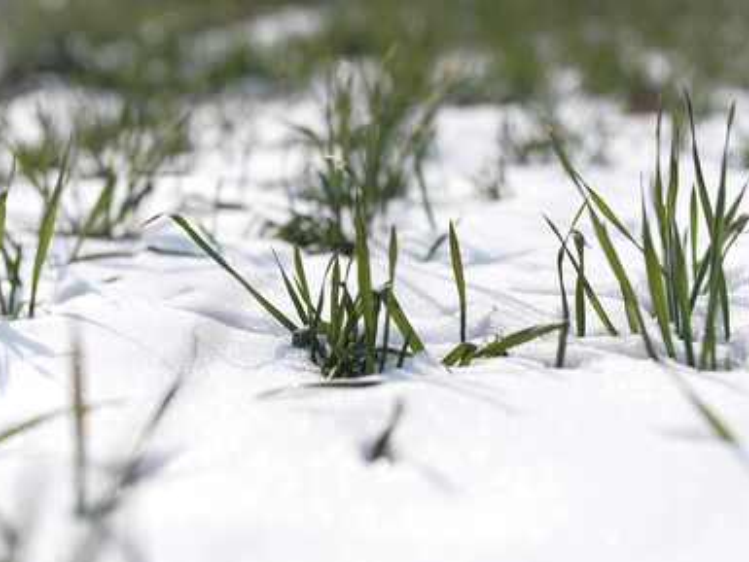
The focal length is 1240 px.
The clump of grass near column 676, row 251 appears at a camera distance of 60.5 cm.
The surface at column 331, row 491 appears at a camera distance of 48.6 cm.
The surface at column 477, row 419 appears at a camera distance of 52.6 cm.
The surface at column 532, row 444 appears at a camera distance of 50.6 cm.
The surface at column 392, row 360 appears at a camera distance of 61.5 cm.
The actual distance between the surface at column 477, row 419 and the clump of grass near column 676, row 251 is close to 15.0 cm.
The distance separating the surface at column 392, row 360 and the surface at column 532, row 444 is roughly 12.6 cm.
